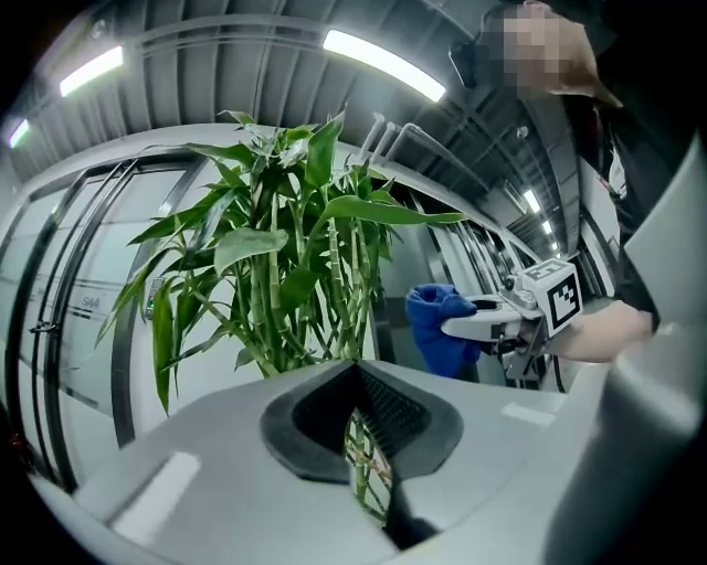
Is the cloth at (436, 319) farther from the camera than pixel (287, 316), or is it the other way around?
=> pixel (287, 316)
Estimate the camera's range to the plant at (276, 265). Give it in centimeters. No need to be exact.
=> around 24 cm
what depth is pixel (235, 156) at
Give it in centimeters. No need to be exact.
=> around 21 cm
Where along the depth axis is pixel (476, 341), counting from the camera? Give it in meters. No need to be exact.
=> around 0.19 m
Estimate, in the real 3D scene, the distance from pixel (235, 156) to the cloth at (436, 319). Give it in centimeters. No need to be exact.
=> around 40 cm
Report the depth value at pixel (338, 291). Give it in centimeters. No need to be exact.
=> around 26 cm
